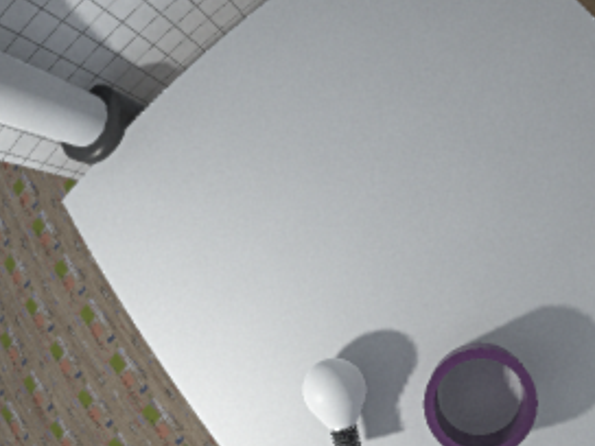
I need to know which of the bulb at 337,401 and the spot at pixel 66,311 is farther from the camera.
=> The spot at pixel 66,311
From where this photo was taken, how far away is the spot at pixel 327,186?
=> 50.6 cm
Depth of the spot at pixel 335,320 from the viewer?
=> 48.8 cm
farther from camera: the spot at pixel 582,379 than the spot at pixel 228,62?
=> No
